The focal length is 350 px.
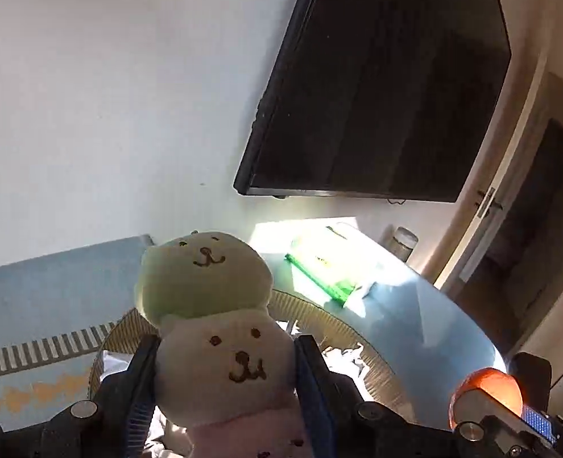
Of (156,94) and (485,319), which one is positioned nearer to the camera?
(156,94)

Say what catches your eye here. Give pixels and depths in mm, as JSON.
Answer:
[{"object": "woven basket", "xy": [376, 362], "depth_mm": 322}, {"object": "plush dango skewer", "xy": [229, 375], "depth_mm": 95}]

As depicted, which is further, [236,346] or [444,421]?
[444,421]

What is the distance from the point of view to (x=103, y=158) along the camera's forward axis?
0.31 meters

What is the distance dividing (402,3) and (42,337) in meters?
0.53

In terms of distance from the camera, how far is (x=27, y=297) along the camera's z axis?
0.907 feet

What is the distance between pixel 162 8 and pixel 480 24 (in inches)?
24.76

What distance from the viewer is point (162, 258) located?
0.12m

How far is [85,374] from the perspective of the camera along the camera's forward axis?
253 mm

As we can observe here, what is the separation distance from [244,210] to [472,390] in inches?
16.50

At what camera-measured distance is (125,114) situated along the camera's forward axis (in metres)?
0.30

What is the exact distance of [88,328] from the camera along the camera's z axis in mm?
299

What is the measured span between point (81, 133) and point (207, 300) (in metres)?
0.25

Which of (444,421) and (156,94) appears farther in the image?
(444,421)

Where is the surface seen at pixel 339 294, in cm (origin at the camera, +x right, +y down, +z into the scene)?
(9.1, 9.9, 52.8)

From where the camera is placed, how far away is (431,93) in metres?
0.51

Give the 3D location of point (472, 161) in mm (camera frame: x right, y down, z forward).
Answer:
(607, -218, 974)

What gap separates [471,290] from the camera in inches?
128.11
